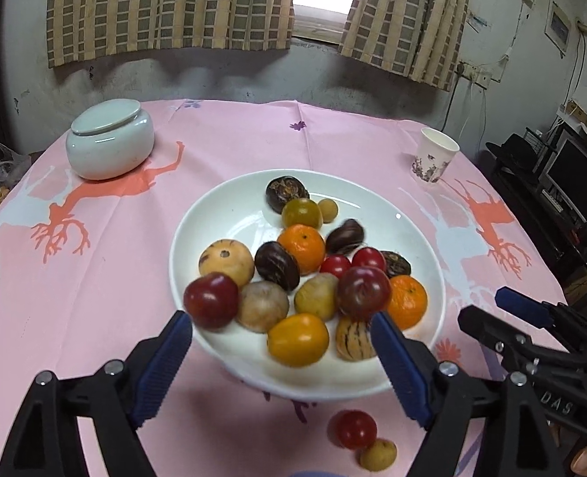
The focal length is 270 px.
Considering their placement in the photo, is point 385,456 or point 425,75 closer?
point 385,456

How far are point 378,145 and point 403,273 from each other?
31.7 centimetres

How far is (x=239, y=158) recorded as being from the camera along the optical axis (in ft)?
1.198

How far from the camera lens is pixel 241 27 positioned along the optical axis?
64.1cm

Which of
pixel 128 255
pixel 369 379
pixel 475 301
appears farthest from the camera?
pixel 475 301

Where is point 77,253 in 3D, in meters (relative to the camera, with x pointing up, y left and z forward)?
(-0.015, 0.223, 0.215)

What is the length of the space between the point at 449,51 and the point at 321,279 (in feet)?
3.322

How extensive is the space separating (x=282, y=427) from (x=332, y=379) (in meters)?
0.052

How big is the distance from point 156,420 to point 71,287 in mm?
148

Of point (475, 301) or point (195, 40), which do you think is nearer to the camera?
point (475, 301)

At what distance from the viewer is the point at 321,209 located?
11.60 inches

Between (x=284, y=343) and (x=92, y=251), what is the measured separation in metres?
0.214

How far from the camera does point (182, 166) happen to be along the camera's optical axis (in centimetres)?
34.0

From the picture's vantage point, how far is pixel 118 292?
7.95 inches

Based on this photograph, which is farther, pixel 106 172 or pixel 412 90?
pixel 412 90

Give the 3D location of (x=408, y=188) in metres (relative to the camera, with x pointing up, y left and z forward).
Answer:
(0.078, -0.181, 0.394)

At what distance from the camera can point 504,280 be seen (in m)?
0.290

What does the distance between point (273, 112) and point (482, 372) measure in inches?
21.18

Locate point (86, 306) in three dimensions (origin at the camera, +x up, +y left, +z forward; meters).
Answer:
(-0.061, 0.184, 0.183)

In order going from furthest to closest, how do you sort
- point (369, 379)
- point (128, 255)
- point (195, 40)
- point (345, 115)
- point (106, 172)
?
point (195, 40), point (345, 115), point (106, 172), point (128, 255), point (369, 379)

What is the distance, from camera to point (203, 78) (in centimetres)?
82.0

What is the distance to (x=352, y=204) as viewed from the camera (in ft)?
1.059

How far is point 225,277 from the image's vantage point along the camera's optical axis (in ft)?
0.586
